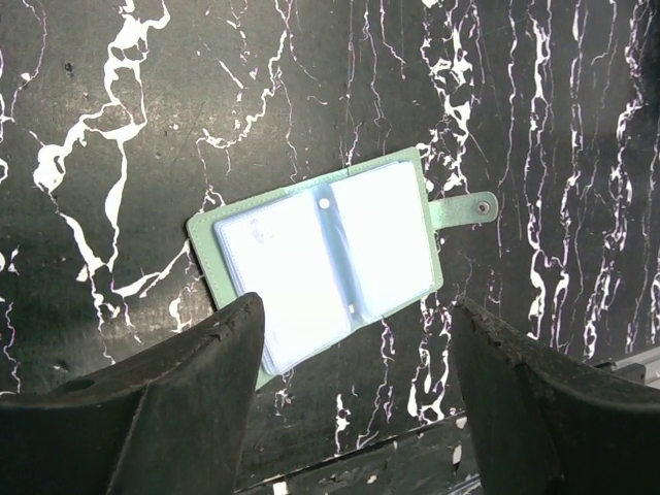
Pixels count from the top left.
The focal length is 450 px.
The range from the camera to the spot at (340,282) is 27.7 cm.
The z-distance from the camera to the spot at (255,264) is 24.6 cm.
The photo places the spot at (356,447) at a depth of 31.0 cm.
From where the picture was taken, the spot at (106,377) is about 8.2 cm away.
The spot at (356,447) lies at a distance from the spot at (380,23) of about 28.5 cm.
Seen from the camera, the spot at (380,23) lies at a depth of 28.3 cm.
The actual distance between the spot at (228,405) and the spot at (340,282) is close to 17.1 cm.
